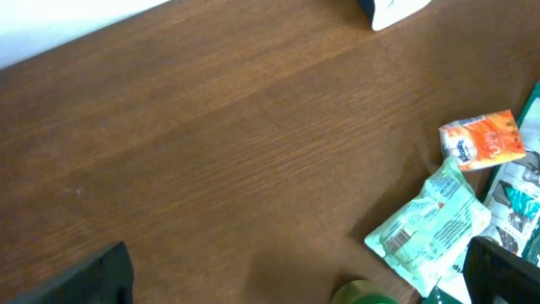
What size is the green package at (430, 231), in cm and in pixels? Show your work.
True size ≈ 11.3 cm
Opposite edges: (393, 269), (472, 190)
Apparent size = sqrt((472 - 393)^2 + (269 - 190)^2) = 112 px
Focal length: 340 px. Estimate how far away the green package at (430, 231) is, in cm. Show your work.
Depth = focal length * true size / apparent size = 340 * 11.3 / 112 = 34.3 cm
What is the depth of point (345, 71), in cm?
40.0
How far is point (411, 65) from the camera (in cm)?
40.4
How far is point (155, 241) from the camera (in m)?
0.361
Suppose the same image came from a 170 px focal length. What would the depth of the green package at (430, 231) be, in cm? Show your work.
Depth = focal length * true size / apparent size = 170 * 11.3 / 112 = 17.2 cm
